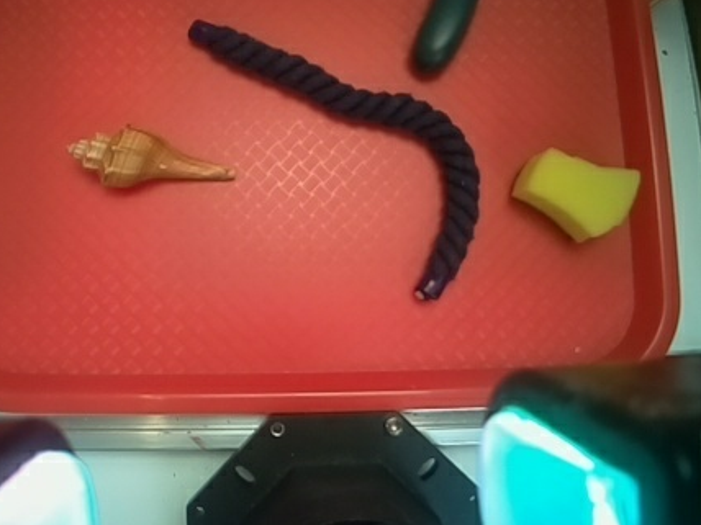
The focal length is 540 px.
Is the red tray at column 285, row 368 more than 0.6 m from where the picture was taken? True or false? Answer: False
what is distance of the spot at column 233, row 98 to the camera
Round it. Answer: 30 cm
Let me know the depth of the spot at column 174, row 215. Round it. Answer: 29 cm
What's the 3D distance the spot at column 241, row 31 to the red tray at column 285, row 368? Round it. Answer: 19 cm
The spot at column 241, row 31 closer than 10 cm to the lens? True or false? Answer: False
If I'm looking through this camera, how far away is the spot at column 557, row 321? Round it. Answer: 31 cm
